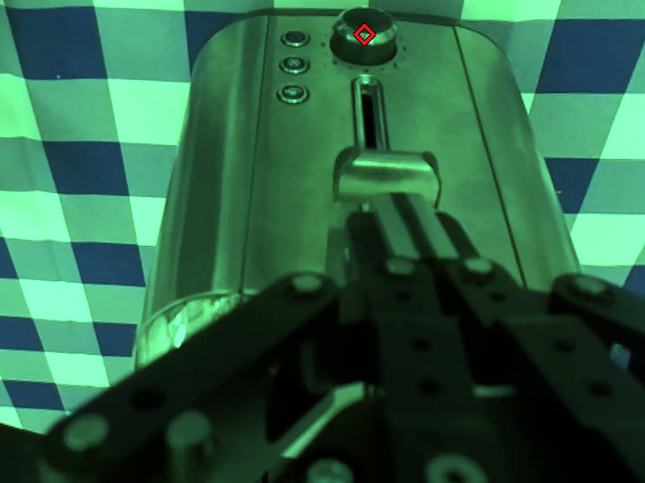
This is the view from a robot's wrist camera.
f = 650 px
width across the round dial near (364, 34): 0.025m
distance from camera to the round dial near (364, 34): 0.248m
